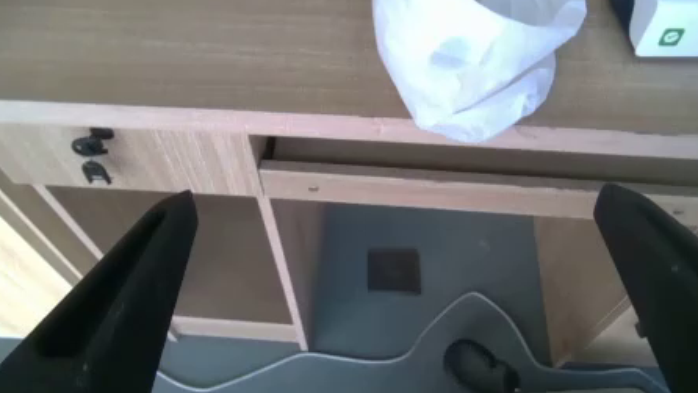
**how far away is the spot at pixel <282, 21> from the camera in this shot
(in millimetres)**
532 mm.

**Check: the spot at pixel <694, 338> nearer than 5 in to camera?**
Yes.

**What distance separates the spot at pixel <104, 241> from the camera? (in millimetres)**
771 mm.

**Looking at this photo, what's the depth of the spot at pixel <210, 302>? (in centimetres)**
99 cm.

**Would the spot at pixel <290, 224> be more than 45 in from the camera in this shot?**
No.

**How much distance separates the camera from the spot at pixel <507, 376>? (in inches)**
39 in.

